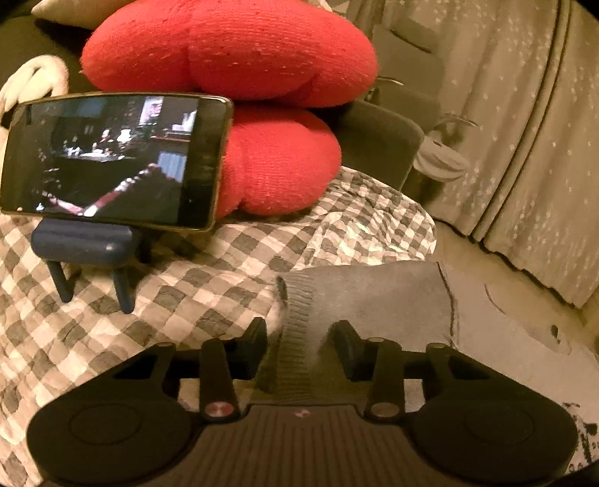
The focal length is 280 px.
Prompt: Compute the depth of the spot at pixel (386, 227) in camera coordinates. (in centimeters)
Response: It's about 41.0cm away.

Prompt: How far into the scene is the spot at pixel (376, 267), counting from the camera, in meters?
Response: The camera is 0.228m from the spot at pixel (376, 267).

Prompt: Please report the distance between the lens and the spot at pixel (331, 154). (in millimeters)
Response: Somewhere near 321mm.

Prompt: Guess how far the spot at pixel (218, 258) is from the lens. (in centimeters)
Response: Roughly 22.3cm.

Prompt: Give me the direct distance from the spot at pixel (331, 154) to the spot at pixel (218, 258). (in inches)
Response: They're about 7.3in apart.

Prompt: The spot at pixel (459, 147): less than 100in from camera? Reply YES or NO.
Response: YES

